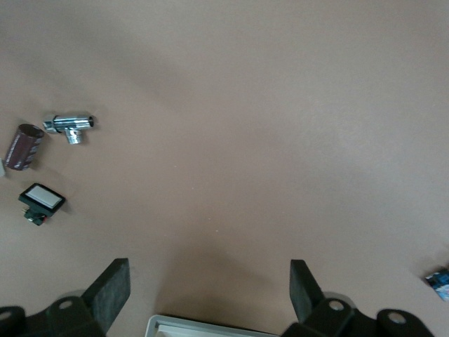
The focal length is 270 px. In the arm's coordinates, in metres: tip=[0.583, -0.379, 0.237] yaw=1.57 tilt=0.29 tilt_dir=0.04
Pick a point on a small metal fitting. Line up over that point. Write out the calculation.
Small metal fitting: pixel (71, 126)
Spot straight below the gripper: (216, 152)
Offset right in the picture: about -0.189 m
Offset up in the picture: about 0.046 m
Picture right, in the arm's axes = (cos(yaw), sin(yaw)) = (cos(1.57), sin(1.57)) = (0.001, 1.000)
Picture up, in the arm's axes = (-sin(yaw), cos(yaw)) = (-1.000, 0.001)
Move = offset right * picture right + offset up * picture up = -0.189 * (0.001, 1.000) + 0.046 * (-1.000, 0.001) = (-0.046, -0.189) m
New position = tip + move = (0.583, -0.379) + (-0.046, -0.189) = (0.537, -0.568) m
Length of the move = sqrt((-0.046)^2 + (-0.189)^2) = 0.195 m
Lined up to begin with (within 0.02 m)? 0.195 >= 0.02, so no
